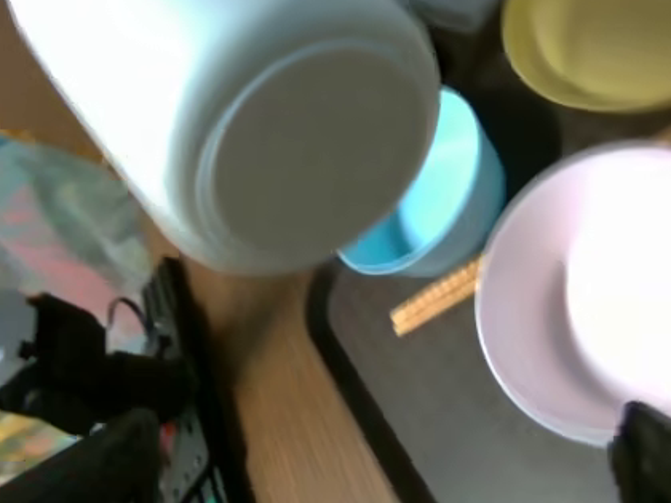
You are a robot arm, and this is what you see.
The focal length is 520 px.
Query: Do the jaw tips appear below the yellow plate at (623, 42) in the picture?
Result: Yes.
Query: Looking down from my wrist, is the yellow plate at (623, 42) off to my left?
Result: no
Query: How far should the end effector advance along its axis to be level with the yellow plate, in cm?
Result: 23.8 cm along the approach axis.
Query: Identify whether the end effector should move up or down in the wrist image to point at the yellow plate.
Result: Nudge it up.
